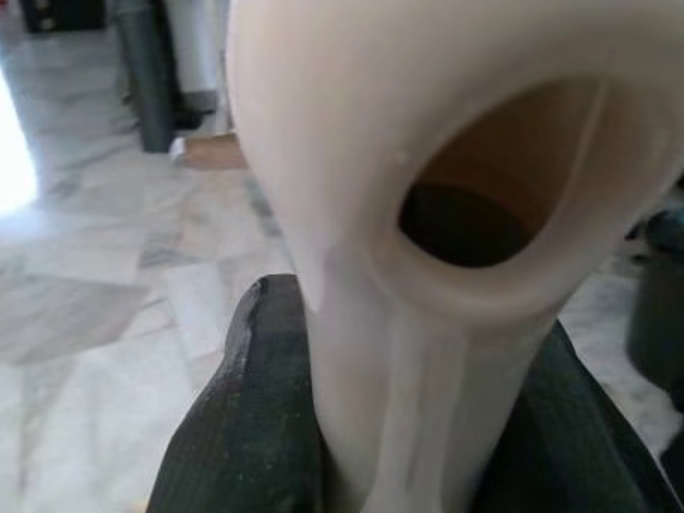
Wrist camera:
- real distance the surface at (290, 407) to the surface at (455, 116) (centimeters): 3.3
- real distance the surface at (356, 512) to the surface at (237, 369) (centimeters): 2.2
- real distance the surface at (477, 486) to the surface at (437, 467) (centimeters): 1.0
